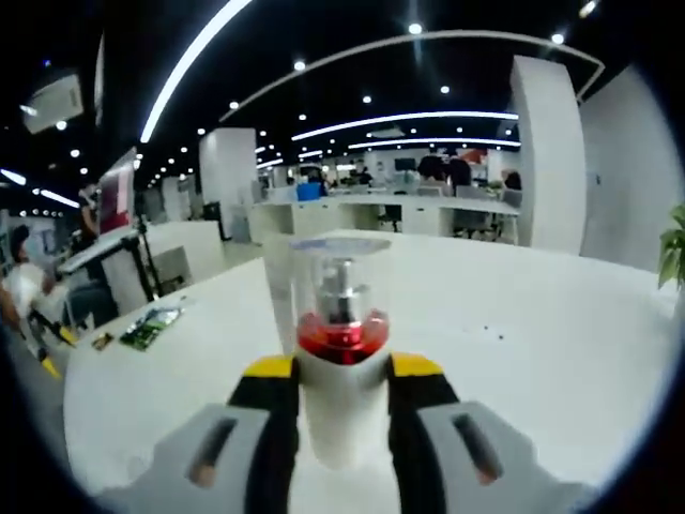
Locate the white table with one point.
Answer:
(535, 352)

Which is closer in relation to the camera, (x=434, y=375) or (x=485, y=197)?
(x=434, y=375)

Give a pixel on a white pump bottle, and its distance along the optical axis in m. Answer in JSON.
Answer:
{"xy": [343, 322], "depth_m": 0.088}

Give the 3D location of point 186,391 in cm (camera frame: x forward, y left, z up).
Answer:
(19.8, 20.3, -17.7)

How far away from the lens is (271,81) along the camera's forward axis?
8.338ft

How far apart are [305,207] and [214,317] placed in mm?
2594

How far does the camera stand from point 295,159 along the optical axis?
17.534ft

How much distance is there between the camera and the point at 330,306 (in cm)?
8.8

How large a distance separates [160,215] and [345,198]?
14.336 feet

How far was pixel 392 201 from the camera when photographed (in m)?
2.404

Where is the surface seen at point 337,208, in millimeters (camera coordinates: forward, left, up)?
(2599, 61, 553)

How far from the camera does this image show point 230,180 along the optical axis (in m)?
3.977

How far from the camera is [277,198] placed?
3.349 m

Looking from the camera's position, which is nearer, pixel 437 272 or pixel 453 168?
pixel 437 272

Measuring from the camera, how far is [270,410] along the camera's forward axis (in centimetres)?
6.1

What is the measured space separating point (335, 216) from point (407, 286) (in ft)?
7.429

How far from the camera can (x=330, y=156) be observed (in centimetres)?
532.4

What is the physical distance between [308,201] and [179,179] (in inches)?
152.69

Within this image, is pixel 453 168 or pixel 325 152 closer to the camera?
pixel 453 168
